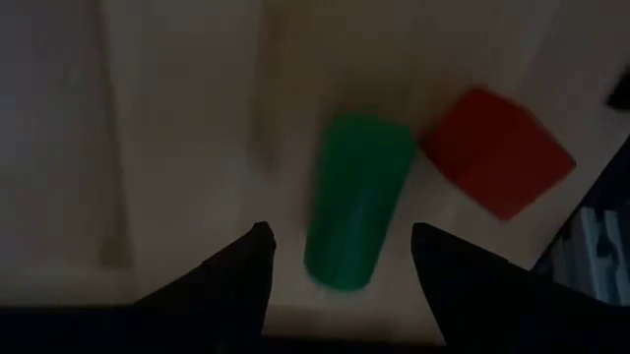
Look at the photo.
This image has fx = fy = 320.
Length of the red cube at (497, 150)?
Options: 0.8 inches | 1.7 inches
1.7 inches
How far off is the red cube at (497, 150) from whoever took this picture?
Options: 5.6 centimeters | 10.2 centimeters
10.2 centimeters
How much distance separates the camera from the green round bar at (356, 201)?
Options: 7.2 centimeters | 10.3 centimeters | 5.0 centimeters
10.3 centimeters
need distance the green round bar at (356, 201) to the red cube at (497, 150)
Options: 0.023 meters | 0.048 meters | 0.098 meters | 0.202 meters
0.048 meters
